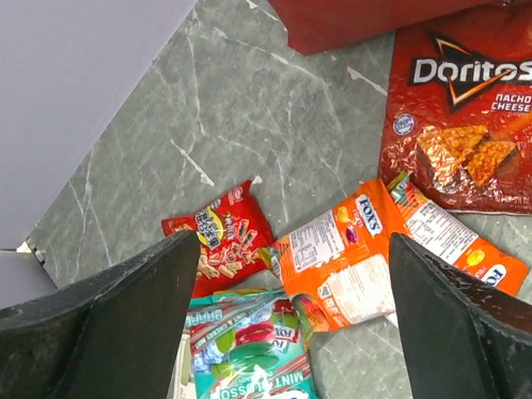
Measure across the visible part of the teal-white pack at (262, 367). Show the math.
True span ≈ 12.1 cm
Edges: (194, 375), (309, 362)
Span in the image = √((309 − 194)² + (375 − 362)²) = 116 px
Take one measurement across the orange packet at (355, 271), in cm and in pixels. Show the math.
True span ≈ 11.9 cm
Edges: (320, 215), (383, 315)
Span in the image = √((383 − 320)² + (315 − 215)²) = 118 px
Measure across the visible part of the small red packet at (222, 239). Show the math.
True span ≈ 10.1 cm
Edges: (207, 205), (241, 280)
Span in the image = √((241 − 207)² + (280 − 205)²) = 82 px
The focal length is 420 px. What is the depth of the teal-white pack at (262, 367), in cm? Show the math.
Depth = focal length × true span ÷ span in the image = 420 × 12.1 ÷ 116 = 43.8 cm
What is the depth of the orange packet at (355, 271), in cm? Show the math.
Depth = focal length × true span ÷ span in the image = 420 × 11.9 ÷ 118 = 42.4 cm
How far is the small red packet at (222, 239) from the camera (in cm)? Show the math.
Depth = focal length × true span ÷ span in the image = 420 × 10.1 ÷ 82 = 51.7 cm
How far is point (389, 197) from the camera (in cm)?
43.8
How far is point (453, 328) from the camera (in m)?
0.082
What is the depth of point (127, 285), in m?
0.095
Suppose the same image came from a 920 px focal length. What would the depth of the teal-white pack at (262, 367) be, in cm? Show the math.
Depth = focal length × true span ÷ span in the image = 920 × 12.1 ÷ 116 = 96.0 cm
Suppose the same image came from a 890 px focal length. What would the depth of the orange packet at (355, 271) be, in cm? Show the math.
Depth = focal length × true span ÷ span in the image = 890 × 11.9 ÷ 118 = 89.8 cm
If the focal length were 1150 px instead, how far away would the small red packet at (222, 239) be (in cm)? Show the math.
Depth = focal length × true span ÷ span in the image = 1150 × 10.1 ÷ 82 = 141.6 cm
